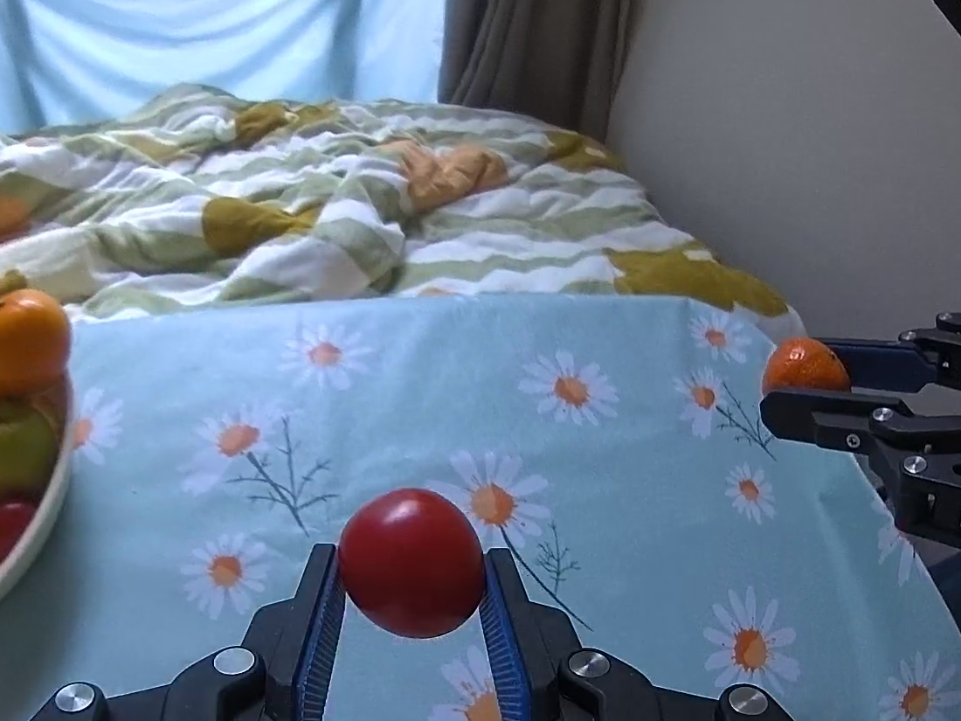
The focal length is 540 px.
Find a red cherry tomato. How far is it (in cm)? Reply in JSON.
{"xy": [409, 551], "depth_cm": 10.5}
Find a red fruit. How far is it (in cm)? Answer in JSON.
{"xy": [2, 523], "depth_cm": 18.3}
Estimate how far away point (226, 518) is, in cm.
23.8
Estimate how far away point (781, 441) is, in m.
0.30
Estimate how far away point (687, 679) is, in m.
0.20
